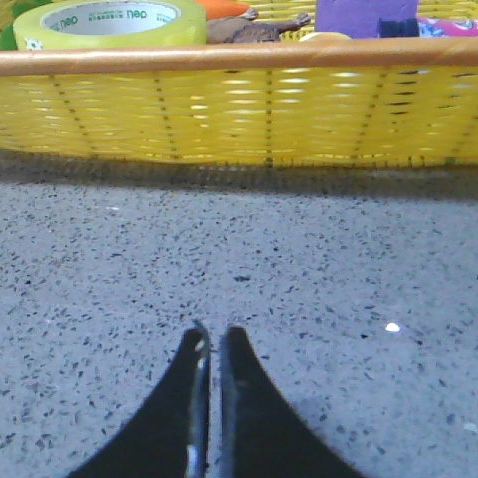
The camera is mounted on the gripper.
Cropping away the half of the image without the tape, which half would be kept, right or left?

left

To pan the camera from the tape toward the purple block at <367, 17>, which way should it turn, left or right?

right

